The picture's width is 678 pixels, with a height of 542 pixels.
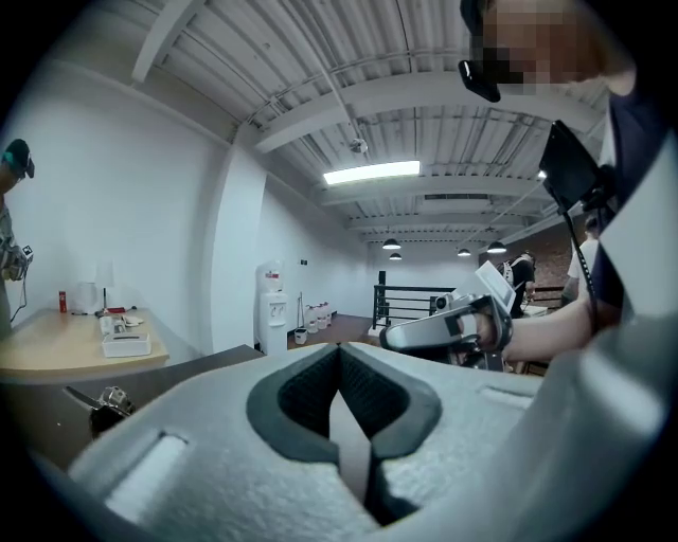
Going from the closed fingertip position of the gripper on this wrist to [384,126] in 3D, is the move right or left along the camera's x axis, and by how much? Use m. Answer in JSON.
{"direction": "right", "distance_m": 0.564}

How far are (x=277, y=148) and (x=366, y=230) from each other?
3.910m

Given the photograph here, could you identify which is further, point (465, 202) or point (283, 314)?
point (465, 202)

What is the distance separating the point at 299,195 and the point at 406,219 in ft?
9.926

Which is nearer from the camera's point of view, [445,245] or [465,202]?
[465,202]

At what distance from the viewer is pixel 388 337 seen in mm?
146

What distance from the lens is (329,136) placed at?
1.807 meters

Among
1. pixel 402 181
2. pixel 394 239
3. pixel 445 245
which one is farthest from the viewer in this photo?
pixel 445 245

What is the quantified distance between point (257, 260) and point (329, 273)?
2.118 meters

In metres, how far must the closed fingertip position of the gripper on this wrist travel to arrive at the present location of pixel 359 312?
6.039

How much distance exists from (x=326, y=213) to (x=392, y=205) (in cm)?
167.3

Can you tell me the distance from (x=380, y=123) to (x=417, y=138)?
577 millimetres

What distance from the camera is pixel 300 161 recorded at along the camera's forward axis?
7.696ft

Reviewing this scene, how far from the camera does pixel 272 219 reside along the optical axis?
7.509 feet

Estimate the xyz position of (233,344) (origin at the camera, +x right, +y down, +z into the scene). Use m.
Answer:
(-1.116, 0.818, 1.439)

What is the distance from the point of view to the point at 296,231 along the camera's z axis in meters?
2.804

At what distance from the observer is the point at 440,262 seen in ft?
15.389

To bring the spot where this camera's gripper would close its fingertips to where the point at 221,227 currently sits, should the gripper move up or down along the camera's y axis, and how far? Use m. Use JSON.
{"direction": "up", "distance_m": 0.458}

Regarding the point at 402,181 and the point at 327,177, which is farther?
the point at 402,181

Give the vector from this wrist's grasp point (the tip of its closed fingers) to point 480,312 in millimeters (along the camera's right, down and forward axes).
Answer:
(162, 0, 41)

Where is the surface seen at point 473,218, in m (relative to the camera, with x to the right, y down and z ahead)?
(3.617, -1.337, 3.461)

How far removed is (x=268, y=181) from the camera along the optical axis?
214.3 cm

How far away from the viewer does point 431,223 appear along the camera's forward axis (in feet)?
12.910

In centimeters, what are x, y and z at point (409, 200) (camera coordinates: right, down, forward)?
(168.4, -160.7, 345.2)

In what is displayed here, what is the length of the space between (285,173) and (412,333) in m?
2.848

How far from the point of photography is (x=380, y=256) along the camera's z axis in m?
5.366

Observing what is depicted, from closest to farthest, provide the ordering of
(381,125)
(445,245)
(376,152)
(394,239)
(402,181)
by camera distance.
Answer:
(381,125)
(376,152)
(402,181)
(394,239)
(445,245)
